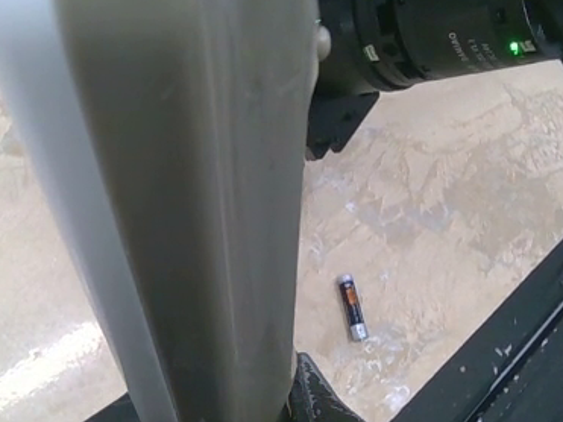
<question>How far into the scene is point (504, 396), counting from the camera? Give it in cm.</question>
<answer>39.4</answer>
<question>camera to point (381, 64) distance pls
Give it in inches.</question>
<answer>9.7</answer>
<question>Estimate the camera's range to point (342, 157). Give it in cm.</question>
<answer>43.4</answer>
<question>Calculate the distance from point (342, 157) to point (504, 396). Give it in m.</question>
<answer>0.201</answer>
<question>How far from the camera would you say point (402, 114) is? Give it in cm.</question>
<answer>47.7</answer>
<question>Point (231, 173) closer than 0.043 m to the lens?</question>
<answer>no</answer>
